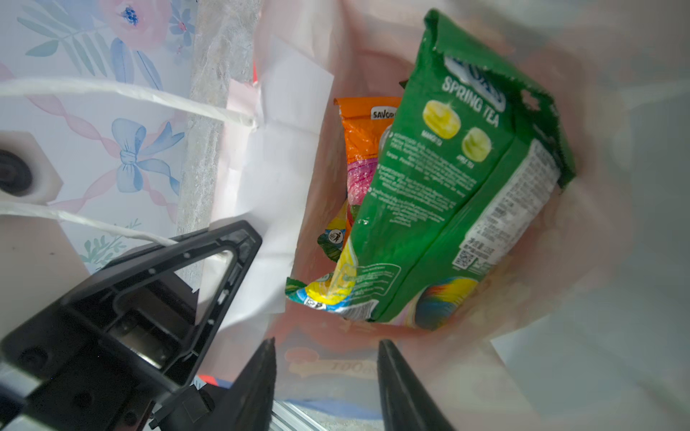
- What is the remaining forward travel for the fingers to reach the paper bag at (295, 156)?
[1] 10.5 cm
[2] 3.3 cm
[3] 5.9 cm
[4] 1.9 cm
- [3]
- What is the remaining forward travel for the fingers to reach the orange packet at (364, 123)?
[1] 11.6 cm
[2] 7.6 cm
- [2]
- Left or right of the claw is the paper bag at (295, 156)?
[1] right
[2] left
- [2]
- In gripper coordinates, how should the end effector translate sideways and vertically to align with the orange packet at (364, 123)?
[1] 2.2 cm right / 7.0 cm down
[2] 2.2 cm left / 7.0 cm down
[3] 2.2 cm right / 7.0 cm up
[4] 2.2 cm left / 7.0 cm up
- [3]
